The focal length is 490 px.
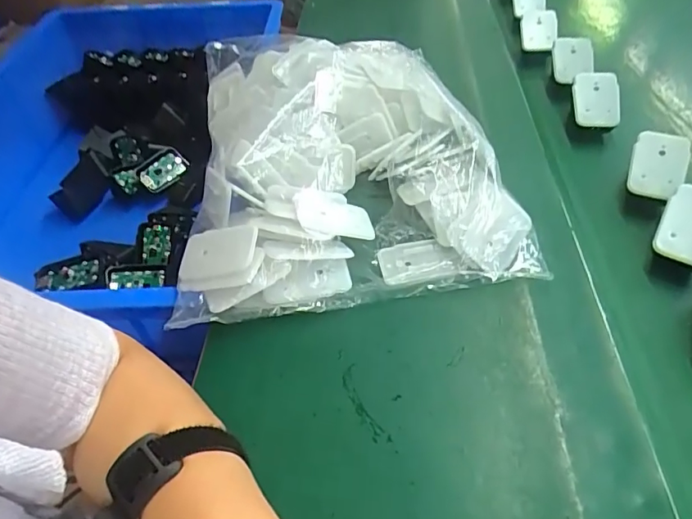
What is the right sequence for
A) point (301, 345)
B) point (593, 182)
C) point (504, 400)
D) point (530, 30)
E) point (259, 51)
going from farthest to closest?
point (530, 30) → point (259, 51) → point (593, 182) → point (301, 345) → point (504, 400)

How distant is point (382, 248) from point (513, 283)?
0.359 feet

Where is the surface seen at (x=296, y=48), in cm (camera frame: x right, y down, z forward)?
(-5.0, -20.9, 48.8)

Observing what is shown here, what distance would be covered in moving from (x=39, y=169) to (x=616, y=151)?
687 mm

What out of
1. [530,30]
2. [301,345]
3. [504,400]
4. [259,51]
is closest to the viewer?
[504,400]

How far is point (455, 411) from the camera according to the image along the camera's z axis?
1.051 feet

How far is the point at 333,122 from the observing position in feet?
1.518

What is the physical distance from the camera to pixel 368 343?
1.188 feet

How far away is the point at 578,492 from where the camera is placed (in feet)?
0.912

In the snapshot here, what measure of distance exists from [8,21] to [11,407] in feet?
7.561

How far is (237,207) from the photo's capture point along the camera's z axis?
43.4 cm

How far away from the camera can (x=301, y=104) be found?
1.511 feet

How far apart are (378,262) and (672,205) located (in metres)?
0.230

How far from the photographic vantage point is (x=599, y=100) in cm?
48.1

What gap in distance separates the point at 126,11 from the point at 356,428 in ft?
2.452

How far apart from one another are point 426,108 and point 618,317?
245 millimetres

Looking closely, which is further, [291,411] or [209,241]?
[209,241]

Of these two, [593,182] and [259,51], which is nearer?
[593,182]

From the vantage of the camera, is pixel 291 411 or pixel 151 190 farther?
pixel 151 190

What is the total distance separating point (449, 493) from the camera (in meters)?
0.287

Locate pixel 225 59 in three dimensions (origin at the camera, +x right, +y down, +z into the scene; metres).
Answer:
(-0.132, -0.220, 0.540)

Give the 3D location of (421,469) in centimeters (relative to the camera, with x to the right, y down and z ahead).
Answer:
(4.6, 12.8, 29.9)

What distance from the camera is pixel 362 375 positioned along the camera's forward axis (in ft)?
1.136
